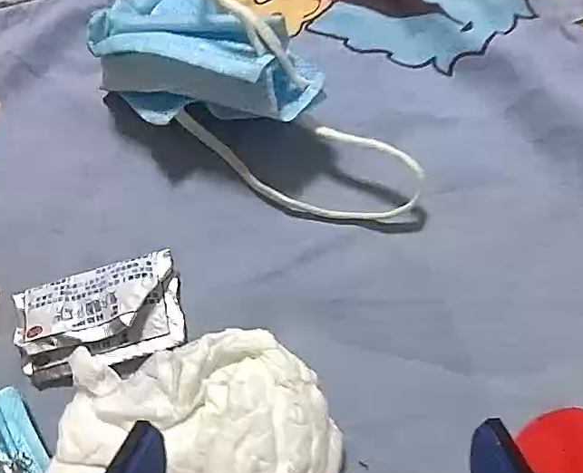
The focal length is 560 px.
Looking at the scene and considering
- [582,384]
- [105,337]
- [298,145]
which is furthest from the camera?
[298,145]

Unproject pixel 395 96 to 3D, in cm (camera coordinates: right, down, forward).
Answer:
(3.5, -4.8, 18.3)

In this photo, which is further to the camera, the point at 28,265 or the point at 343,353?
the point at 28,265

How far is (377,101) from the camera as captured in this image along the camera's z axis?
7.22 inches

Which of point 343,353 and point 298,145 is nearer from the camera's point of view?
point 343,353

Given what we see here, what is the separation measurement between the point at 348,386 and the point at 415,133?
3.29 inches

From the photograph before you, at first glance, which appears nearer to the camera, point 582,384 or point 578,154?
point 582,384

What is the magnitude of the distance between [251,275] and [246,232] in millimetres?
14

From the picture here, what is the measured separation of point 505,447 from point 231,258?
0.103 meters

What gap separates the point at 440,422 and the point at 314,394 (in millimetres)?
37

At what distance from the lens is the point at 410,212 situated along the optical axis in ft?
0.549

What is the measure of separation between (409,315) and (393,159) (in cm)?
5.1

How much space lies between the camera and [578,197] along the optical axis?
158mm

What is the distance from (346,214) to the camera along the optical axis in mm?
170

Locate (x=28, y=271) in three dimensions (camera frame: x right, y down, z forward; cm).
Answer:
(-9.3, 1.0, 18.2)

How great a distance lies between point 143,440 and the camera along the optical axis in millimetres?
100

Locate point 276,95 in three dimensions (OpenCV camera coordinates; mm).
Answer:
(-5, -42, 163)

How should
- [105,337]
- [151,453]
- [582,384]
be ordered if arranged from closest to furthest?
[151,453]
[582,384]
[105,337]

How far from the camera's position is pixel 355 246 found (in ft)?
0.545

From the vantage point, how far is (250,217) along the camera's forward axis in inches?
6.92

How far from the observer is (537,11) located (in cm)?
18.2

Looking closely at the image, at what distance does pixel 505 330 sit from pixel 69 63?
0.639 feet

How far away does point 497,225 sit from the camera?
161 mm
